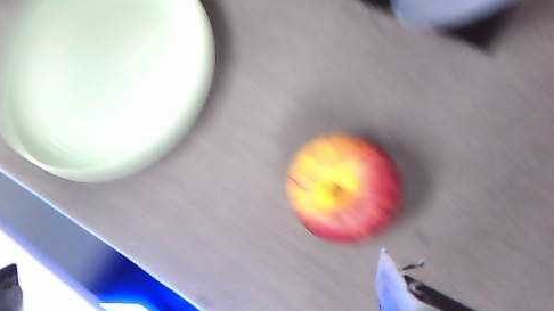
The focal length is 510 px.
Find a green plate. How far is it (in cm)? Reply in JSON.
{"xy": [98, 72], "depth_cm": 45.4}
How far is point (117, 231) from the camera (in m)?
0.427
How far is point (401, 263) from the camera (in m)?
0.360
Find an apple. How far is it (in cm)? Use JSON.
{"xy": [344, 183], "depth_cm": 31.9}
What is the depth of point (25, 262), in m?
0.448
